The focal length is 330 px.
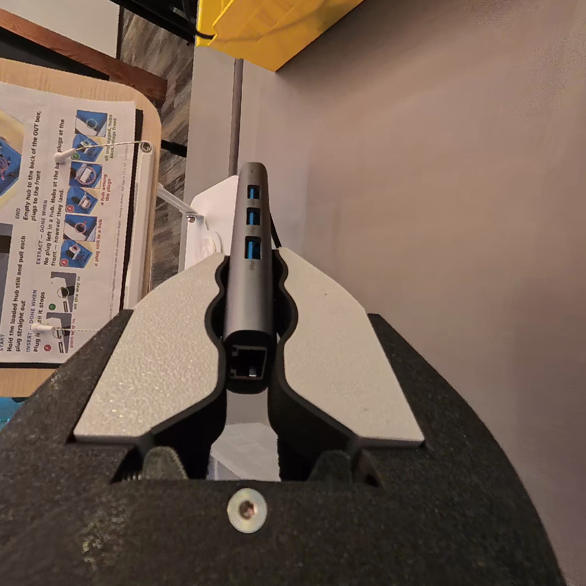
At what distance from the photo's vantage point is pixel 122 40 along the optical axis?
13.600 feet

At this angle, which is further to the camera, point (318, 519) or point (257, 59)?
point (257, 59)

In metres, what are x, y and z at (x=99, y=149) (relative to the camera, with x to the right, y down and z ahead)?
(-0.208, -0.155, 0.325)

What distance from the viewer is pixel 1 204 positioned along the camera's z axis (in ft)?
0.96

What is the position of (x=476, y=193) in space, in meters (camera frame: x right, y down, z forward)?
(0.119, -0.068, 0.236)

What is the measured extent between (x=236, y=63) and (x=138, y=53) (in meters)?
4.24

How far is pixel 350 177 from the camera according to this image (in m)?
0.31

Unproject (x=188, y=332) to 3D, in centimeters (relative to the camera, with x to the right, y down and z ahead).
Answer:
(-2.8, 1.0, 8.5)

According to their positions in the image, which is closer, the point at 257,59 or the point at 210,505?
the point at 210,505

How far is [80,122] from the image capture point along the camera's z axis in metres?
0.32

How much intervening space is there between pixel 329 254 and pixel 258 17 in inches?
9.70

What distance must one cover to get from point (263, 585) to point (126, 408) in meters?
0.04

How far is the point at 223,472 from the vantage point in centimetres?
42.6

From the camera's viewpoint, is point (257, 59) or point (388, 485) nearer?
point (388, 485)

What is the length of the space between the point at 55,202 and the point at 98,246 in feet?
0.20

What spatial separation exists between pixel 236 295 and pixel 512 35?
0.861 ft

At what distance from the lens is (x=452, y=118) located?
0.816 feet

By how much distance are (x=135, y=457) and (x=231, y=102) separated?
0.53 metres

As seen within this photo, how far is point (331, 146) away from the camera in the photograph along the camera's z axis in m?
0.33

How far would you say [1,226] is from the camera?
0.29 m

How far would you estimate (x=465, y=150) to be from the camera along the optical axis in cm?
24.2
